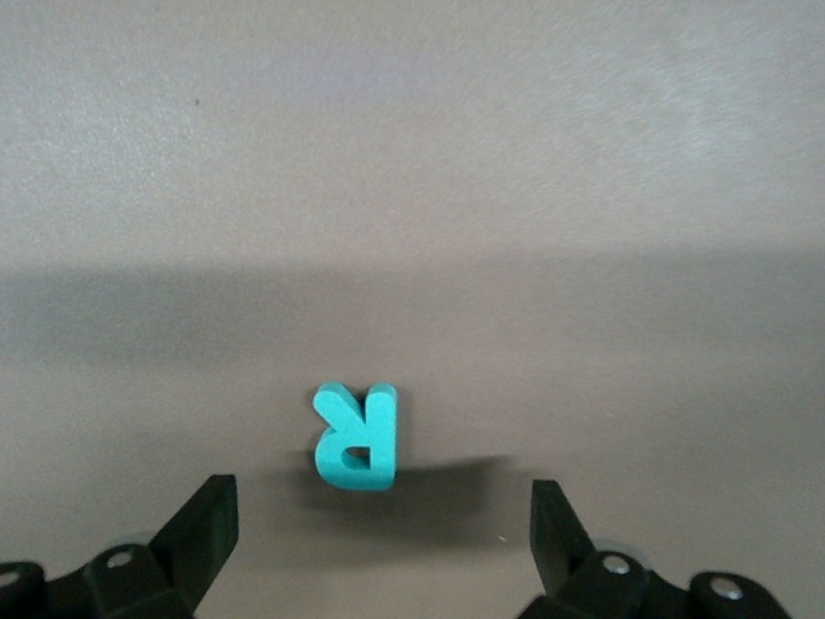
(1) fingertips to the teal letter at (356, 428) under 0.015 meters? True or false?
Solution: False
